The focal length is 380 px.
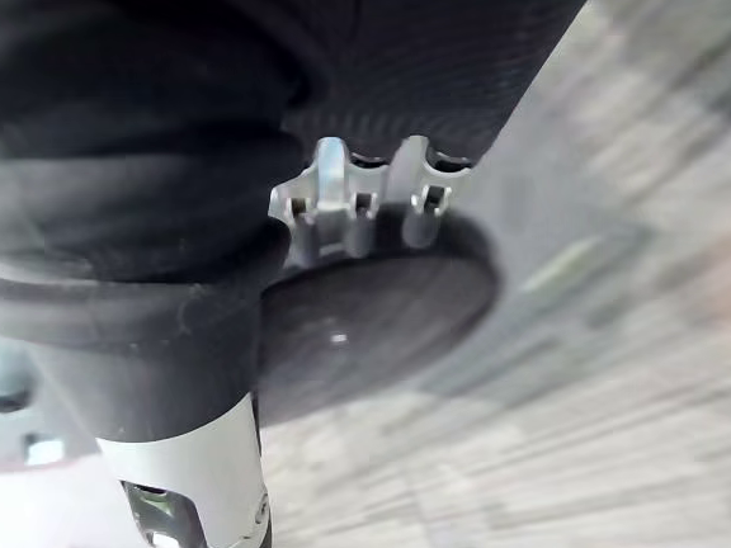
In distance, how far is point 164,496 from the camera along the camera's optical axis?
0.066 metres

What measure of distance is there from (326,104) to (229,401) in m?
0.051

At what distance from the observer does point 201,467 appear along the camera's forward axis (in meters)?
0.065

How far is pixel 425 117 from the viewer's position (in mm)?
70

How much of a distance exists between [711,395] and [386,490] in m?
0.761

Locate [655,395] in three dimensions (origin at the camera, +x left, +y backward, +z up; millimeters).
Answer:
(-406, -537, -171)

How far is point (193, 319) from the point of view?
0.052 metres

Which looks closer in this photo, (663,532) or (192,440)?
(192,440)

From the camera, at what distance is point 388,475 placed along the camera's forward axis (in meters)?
0.986

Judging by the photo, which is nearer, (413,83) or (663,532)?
(413,83)

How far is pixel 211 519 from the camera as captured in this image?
2.73 inches

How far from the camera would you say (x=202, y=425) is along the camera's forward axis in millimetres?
62

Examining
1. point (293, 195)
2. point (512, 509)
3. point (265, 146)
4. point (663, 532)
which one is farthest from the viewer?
point (512, 509)

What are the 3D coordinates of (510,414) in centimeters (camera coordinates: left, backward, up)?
(-26.9, -70.5, -26.1)

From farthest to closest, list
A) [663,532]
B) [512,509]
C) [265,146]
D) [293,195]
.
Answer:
[512,509] → [663,532] → [293,195] → [265,146]

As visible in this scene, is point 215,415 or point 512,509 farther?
point 512,509

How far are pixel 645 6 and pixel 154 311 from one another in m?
0.735

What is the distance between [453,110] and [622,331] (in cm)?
62.8

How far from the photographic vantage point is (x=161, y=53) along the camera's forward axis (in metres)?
0.039

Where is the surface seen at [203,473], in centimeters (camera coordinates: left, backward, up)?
(2.9, -6.6, -3.5)

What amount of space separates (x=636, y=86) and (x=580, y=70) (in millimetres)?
87

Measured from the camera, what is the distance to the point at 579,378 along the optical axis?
613mm

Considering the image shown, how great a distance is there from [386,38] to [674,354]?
0.642m
